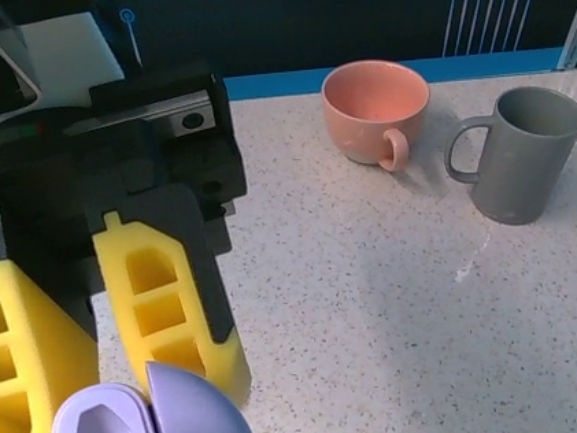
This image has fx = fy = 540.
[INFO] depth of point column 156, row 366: 4.3 inches.
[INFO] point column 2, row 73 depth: 3.9 inches.
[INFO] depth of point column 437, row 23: 30.2 inches.
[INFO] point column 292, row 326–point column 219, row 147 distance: 13.2 inches.
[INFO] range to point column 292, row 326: 18.6 inches.
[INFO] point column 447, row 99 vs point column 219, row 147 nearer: Point column 219, row 147.
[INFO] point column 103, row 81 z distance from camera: 5.7 inches.
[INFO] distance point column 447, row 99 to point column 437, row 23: 5.1 inches.
